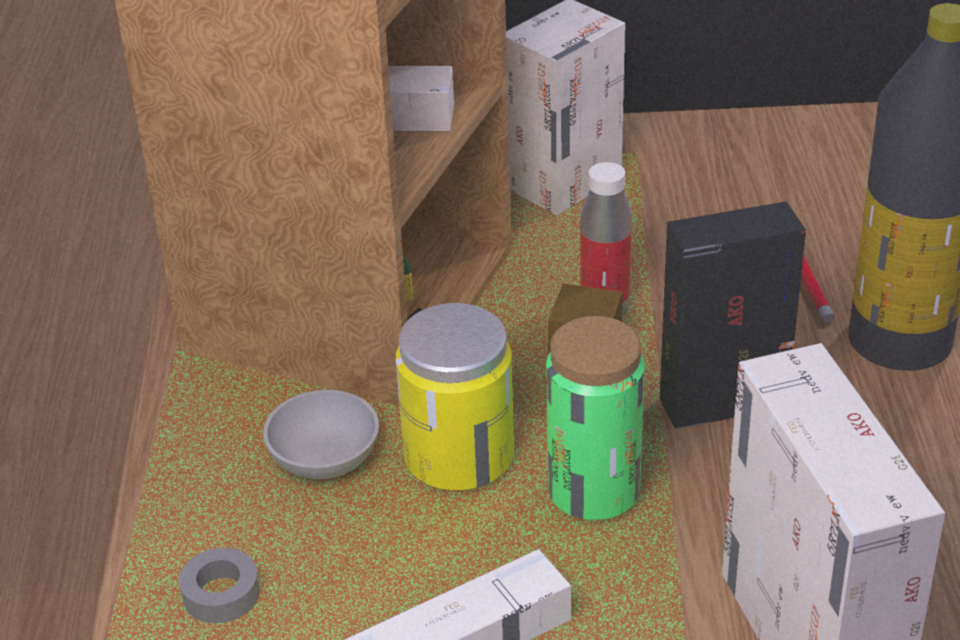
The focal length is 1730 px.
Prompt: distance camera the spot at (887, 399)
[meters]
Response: 1.42m.

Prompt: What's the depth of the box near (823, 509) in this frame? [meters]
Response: 1.05m.

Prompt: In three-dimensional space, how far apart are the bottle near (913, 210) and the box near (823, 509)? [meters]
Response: 0.38m.

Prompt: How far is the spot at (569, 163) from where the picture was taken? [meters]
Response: 1.61m.

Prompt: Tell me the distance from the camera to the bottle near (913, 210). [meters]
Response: 1.35m.

